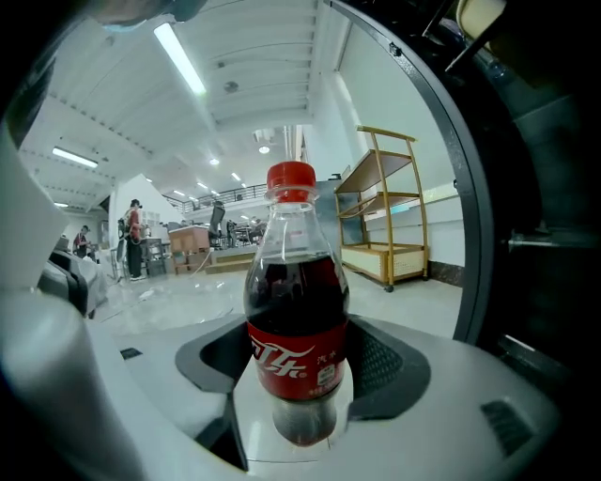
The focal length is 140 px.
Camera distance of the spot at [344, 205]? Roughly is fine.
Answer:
About 1280 mm.
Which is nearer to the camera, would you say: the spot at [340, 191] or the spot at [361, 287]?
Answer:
The spot at [361, 287].
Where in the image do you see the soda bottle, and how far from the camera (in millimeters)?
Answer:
[296, 283], 69 mm
